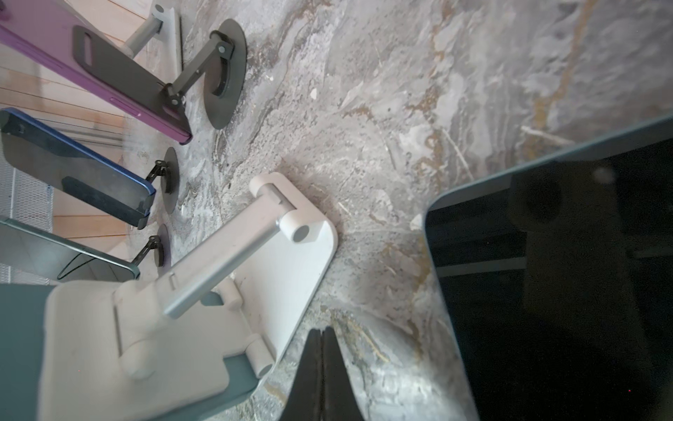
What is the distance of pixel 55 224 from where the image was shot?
0.60m

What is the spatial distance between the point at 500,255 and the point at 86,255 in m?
0.38

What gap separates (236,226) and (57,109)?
814 mm

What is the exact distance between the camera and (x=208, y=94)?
23.2cm

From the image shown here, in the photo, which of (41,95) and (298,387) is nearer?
(298,387)

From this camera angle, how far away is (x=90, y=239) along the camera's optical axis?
0.64 metres

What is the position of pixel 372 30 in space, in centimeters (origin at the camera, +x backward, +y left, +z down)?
(-10.6, -2.4, -7.4)

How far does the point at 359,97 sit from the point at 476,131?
52 mm

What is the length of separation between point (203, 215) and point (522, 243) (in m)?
0.25

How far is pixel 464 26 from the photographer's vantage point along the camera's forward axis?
0.264 feet

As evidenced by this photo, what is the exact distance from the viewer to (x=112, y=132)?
69.6 centimetres

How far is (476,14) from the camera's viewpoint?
7.8cm

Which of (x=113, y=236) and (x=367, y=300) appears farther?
(x=113, y=236)

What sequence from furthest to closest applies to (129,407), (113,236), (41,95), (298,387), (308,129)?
(113,236)
(41,95)
(308,129)
(129,407)
(298,387)

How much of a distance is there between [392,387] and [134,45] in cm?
39.3

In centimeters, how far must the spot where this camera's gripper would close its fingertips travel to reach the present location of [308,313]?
4.0

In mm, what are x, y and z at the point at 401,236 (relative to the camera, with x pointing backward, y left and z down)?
(-96, -33, 11)

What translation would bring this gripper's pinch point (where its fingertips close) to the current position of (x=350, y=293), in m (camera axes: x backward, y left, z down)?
(-0.019, -0.016, -0.011)

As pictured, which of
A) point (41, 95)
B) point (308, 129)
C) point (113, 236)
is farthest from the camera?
point (113, 236)

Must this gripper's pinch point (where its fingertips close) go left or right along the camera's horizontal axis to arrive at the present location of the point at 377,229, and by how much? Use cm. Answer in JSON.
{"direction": "right", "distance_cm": 2.6}

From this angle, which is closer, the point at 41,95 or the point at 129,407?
the point at 129,407

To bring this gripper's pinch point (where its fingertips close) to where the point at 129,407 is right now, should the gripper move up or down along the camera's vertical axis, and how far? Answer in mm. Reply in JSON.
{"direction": "down", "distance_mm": 18}

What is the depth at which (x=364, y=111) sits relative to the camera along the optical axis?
0.11m

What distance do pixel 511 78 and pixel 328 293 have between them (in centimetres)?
10.9

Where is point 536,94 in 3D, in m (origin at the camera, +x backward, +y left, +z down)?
(-0.068, -0.063, -0.030)

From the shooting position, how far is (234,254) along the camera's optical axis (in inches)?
4.19

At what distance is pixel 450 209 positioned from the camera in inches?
2.91
